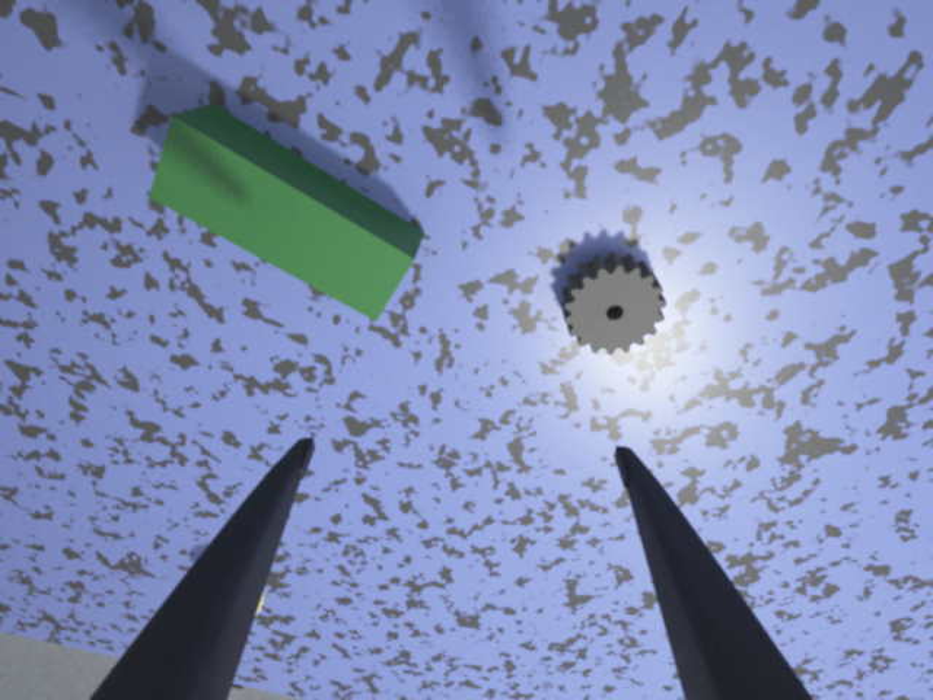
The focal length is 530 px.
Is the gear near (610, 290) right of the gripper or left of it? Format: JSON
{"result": "right"}

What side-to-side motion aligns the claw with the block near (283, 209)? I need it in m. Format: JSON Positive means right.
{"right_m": -0.075}

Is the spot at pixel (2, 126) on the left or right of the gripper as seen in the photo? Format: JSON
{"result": "left"}

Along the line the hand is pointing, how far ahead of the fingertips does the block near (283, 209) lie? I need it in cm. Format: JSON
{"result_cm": 8.1}

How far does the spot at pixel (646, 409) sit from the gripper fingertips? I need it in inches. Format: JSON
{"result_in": 6.4}

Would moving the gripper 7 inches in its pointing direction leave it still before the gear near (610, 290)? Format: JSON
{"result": false}

